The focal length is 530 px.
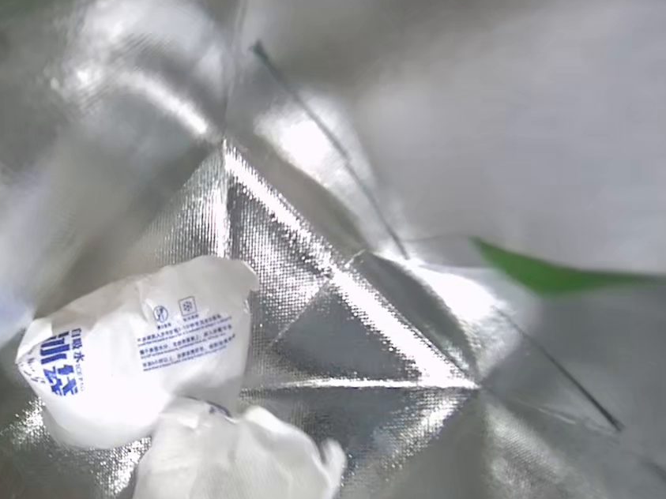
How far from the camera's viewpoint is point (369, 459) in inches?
9.59

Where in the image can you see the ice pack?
[132, 364]

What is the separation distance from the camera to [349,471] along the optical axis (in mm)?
241

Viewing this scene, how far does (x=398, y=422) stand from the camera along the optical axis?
0.248m

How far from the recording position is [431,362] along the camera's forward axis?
0.253m
